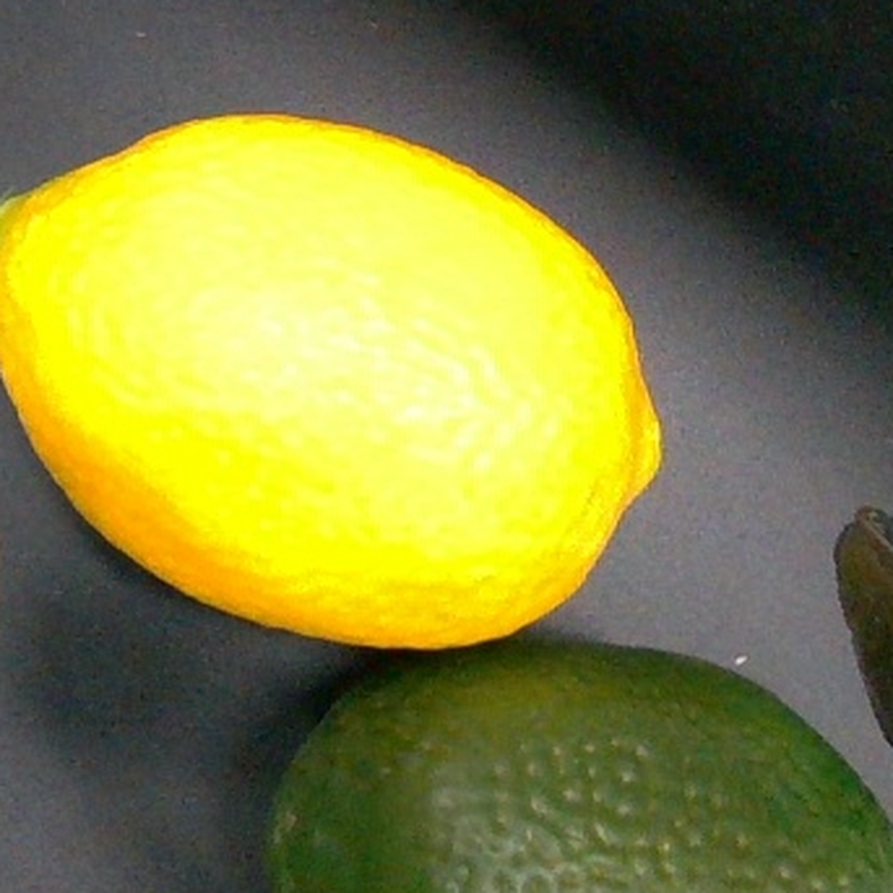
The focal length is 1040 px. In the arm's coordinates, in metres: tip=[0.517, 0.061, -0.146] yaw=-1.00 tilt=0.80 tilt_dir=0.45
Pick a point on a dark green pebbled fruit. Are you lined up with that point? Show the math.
Dark green pebbled fruit: pixel (584, 803)
Where the gripper would land if lowered straight down: (371, 554)
Offset right in the image ≈ 0.028 m
Offset up in the image ≈ -0.027 m
Image right, in the arm's axes = (cos(yaw), sin(yaw)) = (cos(-1.00), sin(-1.00)) = (0.540, -0.841)
Image up, in the arm's axes = (-sin(yaw), cos(yaw)) = (0.841, 0.540)
Move = offset right × image right + offset up × image up = 0.028 × (0.540, -0.841) + (-0.027) × (0.841, 0.540) = (-0.008, -0.038) m
Goal = tip + move = (0.517, 0.061) + (-0.008, -0.038) = (0.509, 0.023) m
Distance to move = √((-0.008)² + (-0.038)²) = 0.039 m
Lined up (within 0.02 m)? 0.039 ≥ 0.02, so no
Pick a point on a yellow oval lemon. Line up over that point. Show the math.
Yellow oval lemon: pixel (316, 376)
Where the gripper would land if lowered straight down: (371, 554)
Offset right in the image ≈ -0.006 m
Offset up in the image ≈ 0.020 m
Image right, in the arm's axes = (cos(yaw), sin(yaw)) = (cos(-1.00), sin(-1.00)) = (0.540, -0.841)
Image up, in the arm's axes = (-sin(yaw), cos(yaw)) = (0.841, 0.540)
Move = offset right × image right + offset up × image up = -0.006 × (0.540, -0.841) + 0.020 × (0.841, 0.540) = (0.014, 0.016) m
Goal = tip + move = (0.517, 0.061) + (0.014, 0.016) = (0.531, 0.077) m
Distance to move = √(0.014² + 0.016²) = 0.021 m
Lined up before moving (within 0.02 m)? 0.021 ≥ 0.02, so no
